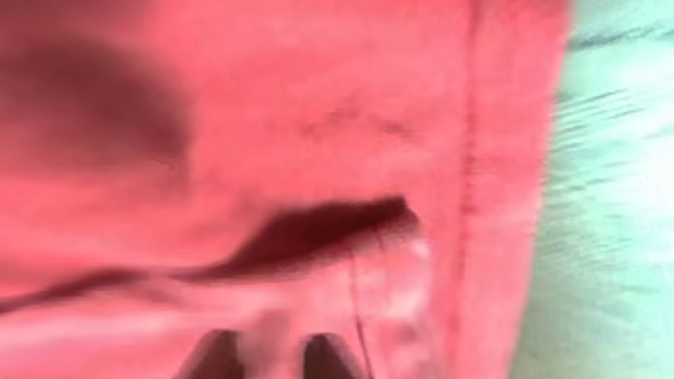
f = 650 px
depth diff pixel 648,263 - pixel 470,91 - 26 mm
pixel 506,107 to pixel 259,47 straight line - 45 mm
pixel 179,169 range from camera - 122 mm
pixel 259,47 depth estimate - 110 mm
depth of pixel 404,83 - 115 mm
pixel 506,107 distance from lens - 118 mm
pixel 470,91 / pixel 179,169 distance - 55 mm
